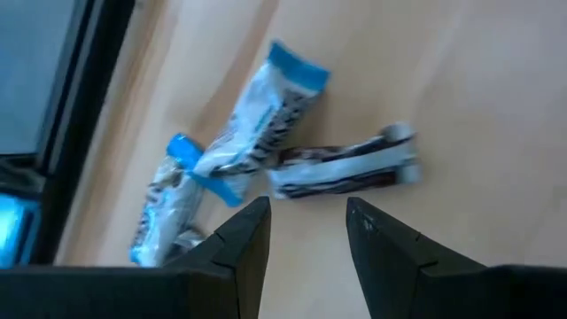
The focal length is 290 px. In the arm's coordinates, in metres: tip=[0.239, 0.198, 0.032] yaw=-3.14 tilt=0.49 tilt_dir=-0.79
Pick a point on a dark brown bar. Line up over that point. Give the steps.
Dark brown bar: at (341, 167)
Spot straight below the gripper: (331, 199)
Error right in the picture ≈ 0.006 m
Error up in the picture ≈ 0.016 m
Picture right, in the arm's axes = (cos(yaw), sin(yaw)) = (cos(-3.14), sin(-3.14)) = (-1.000, -0.002)
Picture up, in the arm's axes = (-sin(yaw), cos(yaw)) = (0.002, -1.000)
Move = error right · picture right + error up · picture up = 0.006 · (-1.000, -0.002) + 0.016 · (0.002, -1.000) = (-0.006, -0.016) m
Goal = tip + move = (0.239, 0.198) + (-0.006, -0.016) = (0.233, 0.182) m
Distance to move = √((-0.006)² + (-0.016)²) = 0.017 m
Lined up to begin with (within 0.02 m)? 0.017 < 0.02, so yes
